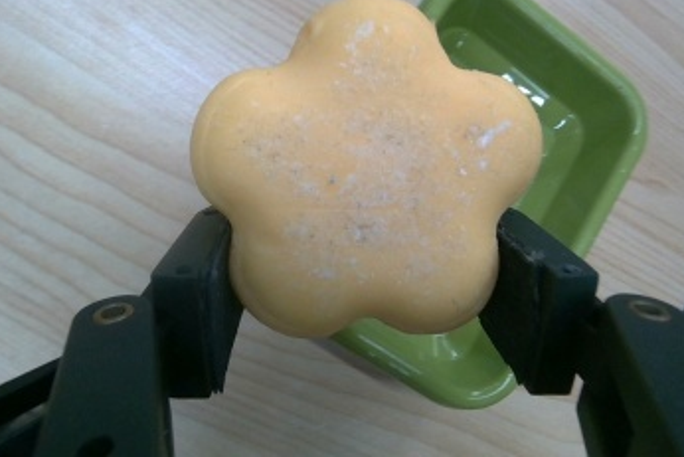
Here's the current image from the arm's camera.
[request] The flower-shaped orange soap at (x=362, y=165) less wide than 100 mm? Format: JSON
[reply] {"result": true}
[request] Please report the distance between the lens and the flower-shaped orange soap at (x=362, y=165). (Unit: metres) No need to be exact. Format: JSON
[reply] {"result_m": 0.07}
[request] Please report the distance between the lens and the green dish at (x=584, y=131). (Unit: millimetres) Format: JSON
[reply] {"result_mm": 150}
